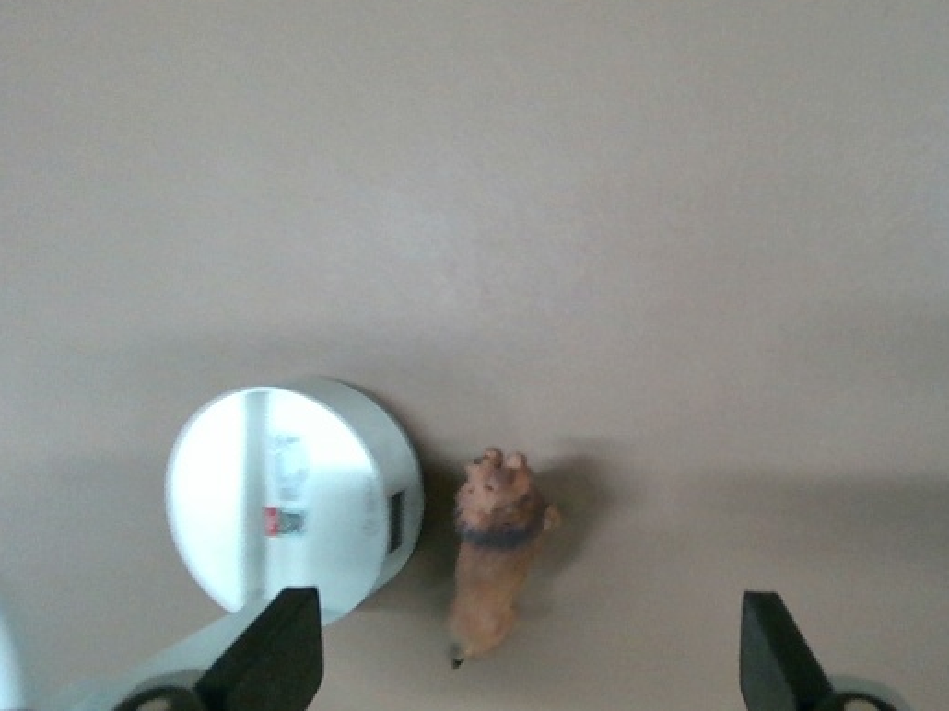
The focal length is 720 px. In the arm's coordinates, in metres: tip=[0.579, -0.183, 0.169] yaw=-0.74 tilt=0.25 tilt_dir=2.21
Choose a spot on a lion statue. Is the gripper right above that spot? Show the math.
Lion statue: pixel (494, 549)
Where the gripper would land: (642, 483)
Offset right in the image ≈ -0.048 m
Offset up in the image ≈ -0.014 m
Image right, in the arm's axes = (cos(yaw), sin(yaw)) = (cos(-0.74), sin(-0.74)) = (0.738, -0.674)
Image up, in the arm's axes = (-sin(yaw), cos(yaw)) = (0.674, 0.738)
Move = offset right * image right + offset up * image up = -0.048 * (0.738, -0.674) + (-0.014) * (0.674, 0.738) = (-0.045, 0.022) m
Target = tip + move = (0.579, -0.183) + (-0.045, 0.022) = (0.534, -0.161) m
Length of the move = sqrt((-0.045)^2 + 0.022^2) = 0.050 m
Lined up (within 0.02 m)? 0.050 >= 0.02, so no
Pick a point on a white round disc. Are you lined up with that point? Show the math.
White round disc: pixel (286, 494)
Where the gripper would land: (642, 483)
Offset right in the image ≈ -0.168 m
Offset up in the image ≈ -0.006 m
Image right, in the arm's axes = (cos(yaw), sin(yaw)) = (cos(-0.74), sin(-0.74)) = (0.738, -0.674)
Image up, in the arm's axes = (-sin(yaw), cos(yaw)) = (0.674, 0.738)
Move = offset right * image right + offset up * image up = -0.168 * (0.738, -0.674) + (-0.006) * (0.674, 0.738) = (-0.128, 0.109) m
Target = tip + move = (0.579, -0.183) + (-0.128, 0.109) = (0.451, -0.074) m
Length of the move = sqrt((-0.128)^2 + 0.109^2) = 0.168 m
Lined up (within 0.02 m)? 0.168 >= 0.02, so no
